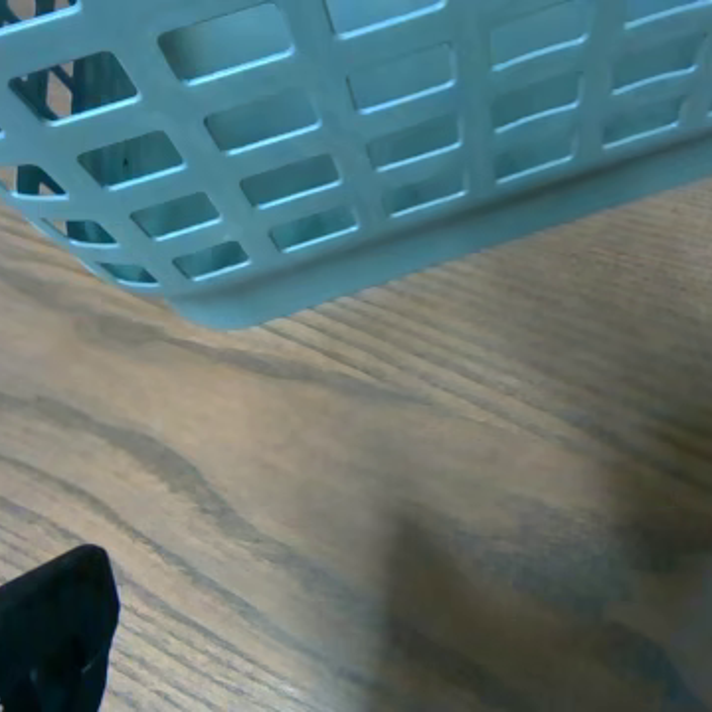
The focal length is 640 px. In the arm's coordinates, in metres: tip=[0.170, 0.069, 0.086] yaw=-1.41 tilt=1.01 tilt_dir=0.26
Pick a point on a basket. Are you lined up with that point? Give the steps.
Basket: pixel (269, 151)
Spot straight below the gripper: (470, 660)
Gap right in the image: about -0.040 m
Gap up in the image: about 0.108 m
Image right, in the arm's axes = (cos(yaw), sin(yaw)) = (cos(-1.41), sin(-1.41)) = (0.160, -0.987)
Image up, in the arm's axes = (-sin(yaw), cos(yaw)) = (0.987, 0.160)
Move = gap right * image right + gap up * image up = -0.040 * (0.160, -0.987) + 0.108 * (0.987, 0.160) = (0.100, 0.057) m
New position = tip + move = (0.170, 0.069) + (0.100, 0.057) = (0.270, 0.126) m
Distance to move = sqrt(0.100^2 + 0.057^2) = 0.115 m
Lined up (within 0.02 m)? 0.115 >= 0.02, so no
